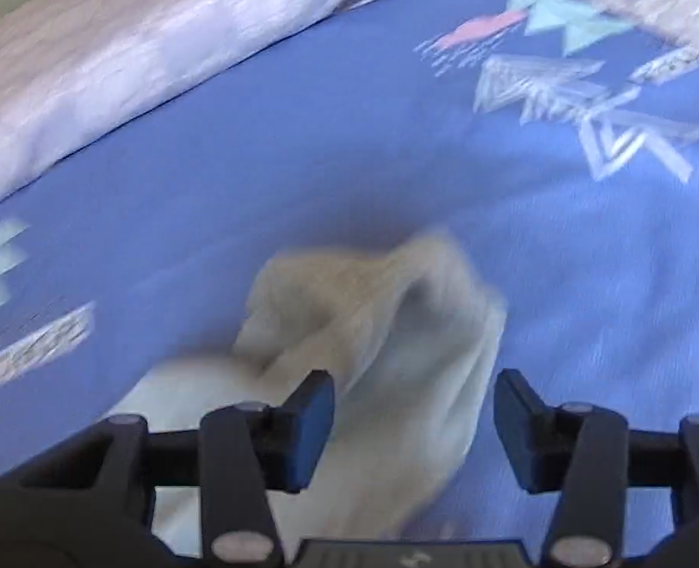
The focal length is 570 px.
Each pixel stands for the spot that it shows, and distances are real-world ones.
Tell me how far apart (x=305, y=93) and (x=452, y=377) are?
37.9 cm

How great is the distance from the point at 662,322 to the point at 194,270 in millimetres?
293

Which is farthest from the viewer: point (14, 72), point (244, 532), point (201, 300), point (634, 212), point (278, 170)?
point (14, 72)

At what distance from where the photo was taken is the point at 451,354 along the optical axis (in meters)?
0.22

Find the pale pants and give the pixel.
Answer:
(377, 338)

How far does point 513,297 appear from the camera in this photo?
0.934ft

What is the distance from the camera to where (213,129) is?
0.53m

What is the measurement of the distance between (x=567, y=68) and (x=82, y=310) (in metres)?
0.43

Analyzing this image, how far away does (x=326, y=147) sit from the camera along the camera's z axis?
443 mm

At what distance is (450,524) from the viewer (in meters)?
0.21

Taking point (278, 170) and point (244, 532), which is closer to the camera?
point (244, 532)

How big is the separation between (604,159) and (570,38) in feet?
0.65

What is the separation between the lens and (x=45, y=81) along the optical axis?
59.9cm

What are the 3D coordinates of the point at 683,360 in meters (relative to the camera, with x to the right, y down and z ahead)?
(0.148, 0.037, 0.225)

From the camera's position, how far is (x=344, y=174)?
0.41 meters

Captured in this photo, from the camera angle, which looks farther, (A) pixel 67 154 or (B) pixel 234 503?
(A) pixel 67 154

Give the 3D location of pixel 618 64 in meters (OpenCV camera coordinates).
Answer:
(0.216, -0.177, 0.404)

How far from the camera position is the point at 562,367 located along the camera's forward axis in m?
0.25
